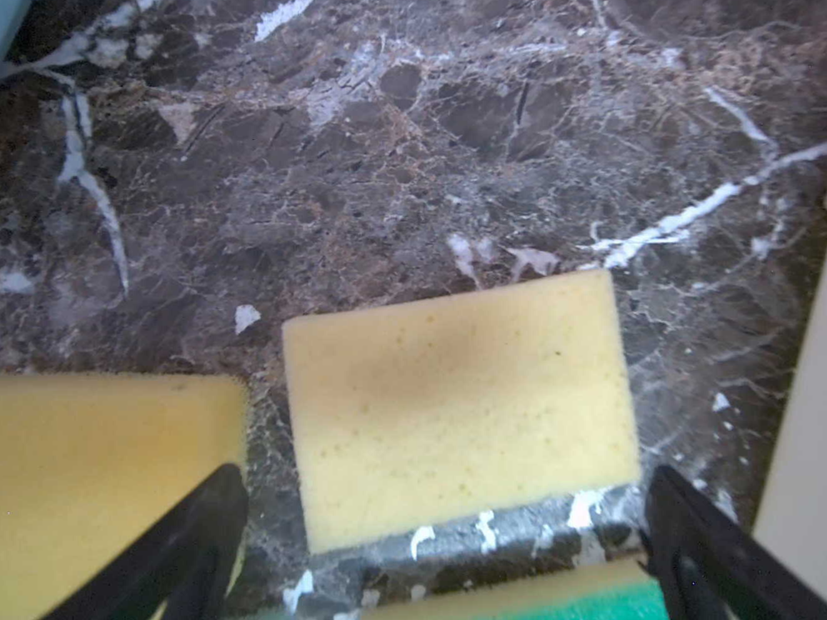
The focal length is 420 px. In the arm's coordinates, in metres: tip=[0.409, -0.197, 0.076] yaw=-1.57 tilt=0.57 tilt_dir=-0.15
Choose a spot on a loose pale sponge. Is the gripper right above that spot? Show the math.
Loose pale sponge: at (461, 395)
Where the gripper would land: (431, 425)
Error right in the picture ≈ 0.010 m
Error up in the picture ≈ 0.009 m
Picture right, in the arm's axes = (cos(yaw), sin(yaw)) = (cos(-1.57), sin(-1.57)) = (0.001, -1.000)
Picture up, in the arm's axes = (-sin(yaw), cos(yaw)) = (1.000, 0.001)
Move = error right × picture right + error up × picture up = 0.010 × (0.001, -1.000) + 0.009 × (1.000, 0.001) = (0.009, -0.010) m
Goal = tip + move = (0.409, -0.197) + (0.009, -0.010) = (0.418, -0.207) m
Length of the move = √(0.009² + (-0.010)²) = 0.013 m
Lined up (within 0.02 m)? 0.013 < 0.02, so yes
